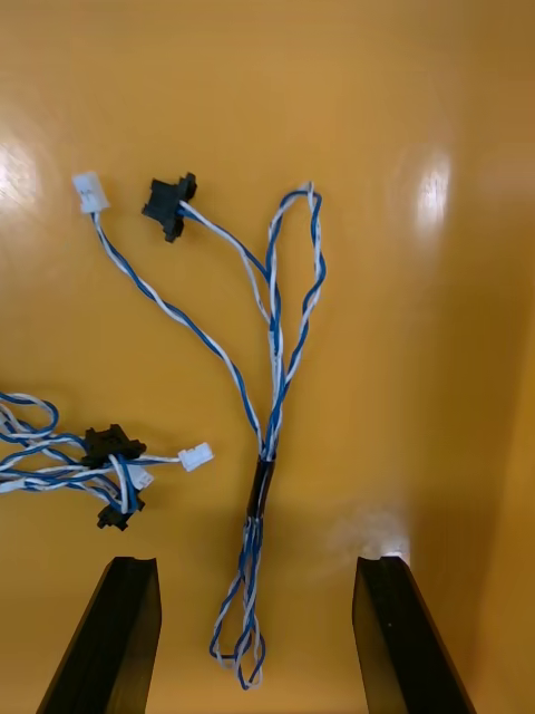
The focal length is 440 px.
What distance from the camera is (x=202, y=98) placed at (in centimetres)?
10.0

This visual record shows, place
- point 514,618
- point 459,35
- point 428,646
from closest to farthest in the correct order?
1. point 428,646
2. point 459,35
3. point 514,618

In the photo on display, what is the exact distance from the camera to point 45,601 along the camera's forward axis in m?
0.129

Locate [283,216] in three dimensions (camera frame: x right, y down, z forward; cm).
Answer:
(0.6, -3.4, 10.7)

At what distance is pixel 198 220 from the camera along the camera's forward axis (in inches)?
3.97

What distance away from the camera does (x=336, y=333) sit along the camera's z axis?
0.374ft

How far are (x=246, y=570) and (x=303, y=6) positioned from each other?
14.4 cm

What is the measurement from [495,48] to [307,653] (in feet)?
0.572

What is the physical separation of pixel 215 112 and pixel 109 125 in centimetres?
2.5

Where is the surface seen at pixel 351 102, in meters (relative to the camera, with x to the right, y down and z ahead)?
(0.022, -0.059, 0.102)

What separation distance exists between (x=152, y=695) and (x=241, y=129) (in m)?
0.169

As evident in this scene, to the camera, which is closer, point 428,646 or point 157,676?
point 428,646

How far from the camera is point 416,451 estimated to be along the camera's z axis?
0.403 feet

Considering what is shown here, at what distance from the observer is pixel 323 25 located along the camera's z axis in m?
0.098

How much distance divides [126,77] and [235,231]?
0.136 feet

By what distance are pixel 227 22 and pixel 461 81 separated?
5.6cm

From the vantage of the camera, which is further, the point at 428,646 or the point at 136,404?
the point at 136,404

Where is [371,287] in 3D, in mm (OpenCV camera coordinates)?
(29, -18, 112)

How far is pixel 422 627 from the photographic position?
0.265 ft

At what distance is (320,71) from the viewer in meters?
0.100

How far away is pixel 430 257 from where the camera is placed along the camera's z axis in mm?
111

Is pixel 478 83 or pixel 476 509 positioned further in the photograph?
pixel 476 509

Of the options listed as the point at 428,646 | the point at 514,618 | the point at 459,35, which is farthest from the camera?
the point at 514,618
